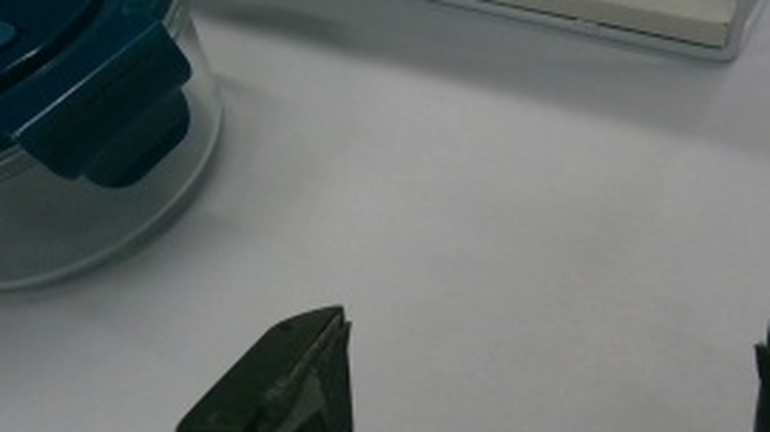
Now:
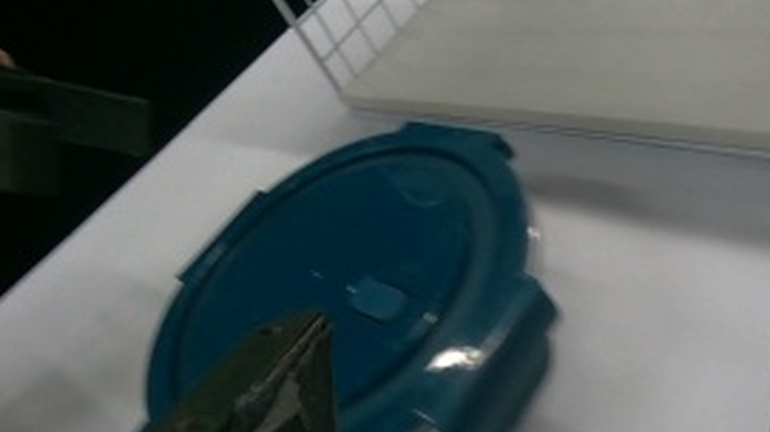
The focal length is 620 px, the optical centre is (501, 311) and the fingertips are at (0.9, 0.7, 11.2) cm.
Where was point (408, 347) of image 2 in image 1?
[8, 76]
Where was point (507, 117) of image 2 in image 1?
out of view
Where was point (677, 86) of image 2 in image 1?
out of view
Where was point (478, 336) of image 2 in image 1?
[87, 67]
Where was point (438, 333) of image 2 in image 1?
[47, 66]
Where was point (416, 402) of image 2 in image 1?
[1, 122]
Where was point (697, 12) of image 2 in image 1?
out of view
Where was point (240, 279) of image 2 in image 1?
out of view
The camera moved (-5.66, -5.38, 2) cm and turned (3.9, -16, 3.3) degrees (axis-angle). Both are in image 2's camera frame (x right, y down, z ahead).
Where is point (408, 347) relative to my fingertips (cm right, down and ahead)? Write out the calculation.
Match in image 1: (8, 76)
Lens distortion: small
Without the rotation = (8, 76) rotated by (-3.9, 16, -3.3) degrees = (242, 174)
Shift in y = 174 - 347 = -173 px
Pixels from centre = 174 - 311 = -137 px
Depth = (focal length · move down - pixels from centre · move ahead) / shift = (620 · (-5.38) - (-137) · 2) / (-173) = (-3335.6 - (-274)) / (-173) = -3061.6 / (-173) = 17.7 cm
Right of the camera = (x - centre x) · depth / focal length = (408 - 501) · 17.7 / 620 = -2.7 cm
Down from the camera = (y - centre y) · depth / focal length = (347 - 311) · 17.7 / 620 = 1.0 cm
From the fingertips = (right, down, depth) - fingertips = (-2.7, 1.0, 17.7) - (0.9, 0.7, 11.2) = (-3.6, 0.3, 6.5) cm
Would the fingertips close on that exact spot? no
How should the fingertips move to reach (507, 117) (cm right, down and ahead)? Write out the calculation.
Match in image 1: out of view, so can't triangulate
Depth by eye ≈ 32.8 cm
Right of the camera = (x - centre x) · depth / focal length = (507 - 501) · 32.8 / 620 = 0.3 cm
Down from the camera = (y - centre y) · depth / focal length = (117 - 311) · 32.8 / 620 = -10.3 cm
From the fingertips = (right, down, depth) - fingertips = (0.3, -10.3, 32.8) - (0.9, 0.7, 11.2) = (-0.6, -11.0, 21.6) cm
Would the fingertips close on that exact spot? no
